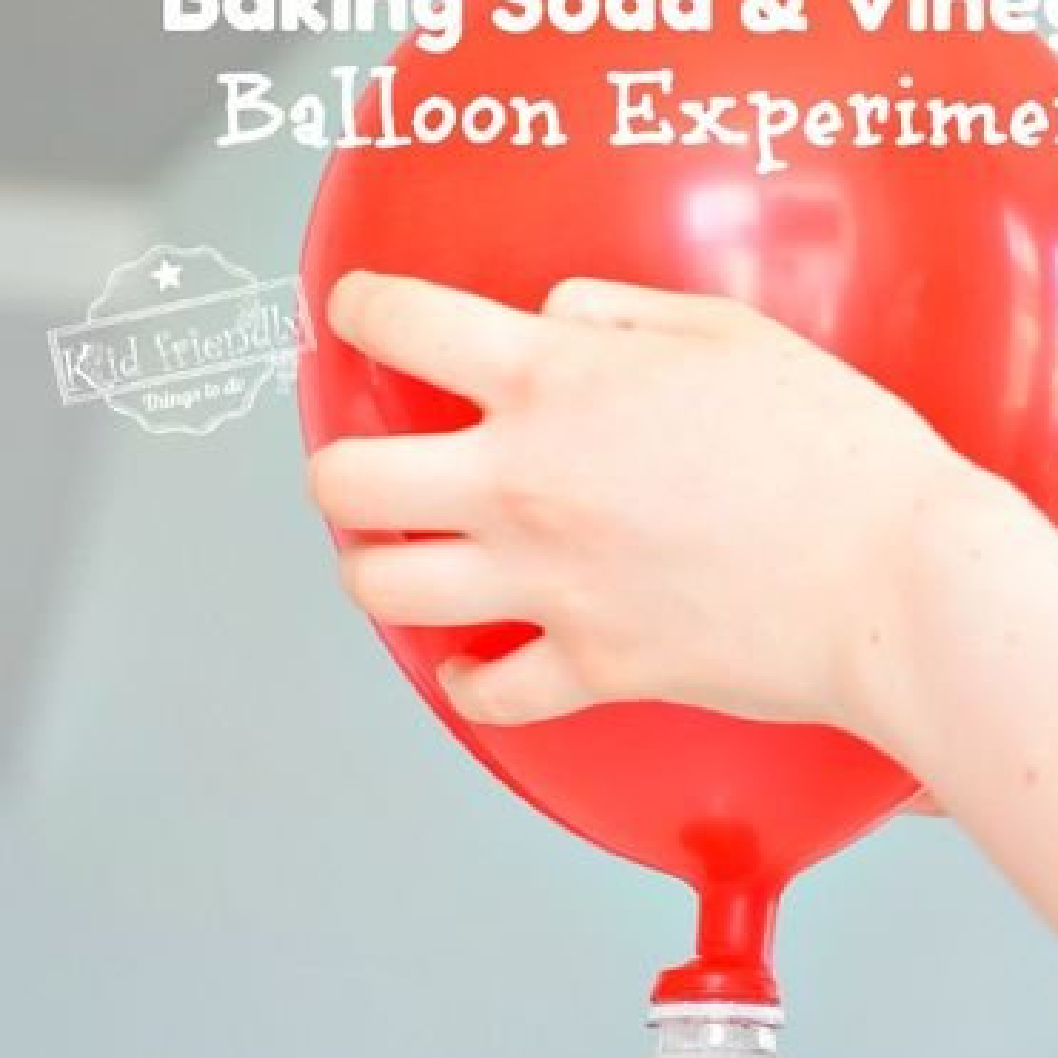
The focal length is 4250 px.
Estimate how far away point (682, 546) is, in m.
0.793
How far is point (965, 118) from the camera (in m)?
0.874
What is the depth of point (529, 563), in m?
0.808
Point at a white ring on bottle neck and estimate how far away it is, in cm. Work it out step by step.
Pixel: (720, 1013)
Opposite edges: (648, 1013), (782, 1016)
Size in pixels = sqrt((782 - 648)**2 + (1016 - 1013)**2) = 134 px
Real size ~ 2.9 cm
Distance from the camera = focal length * real size / size in pixels = 4250 * 2.9 / 134 = 92.0 cm
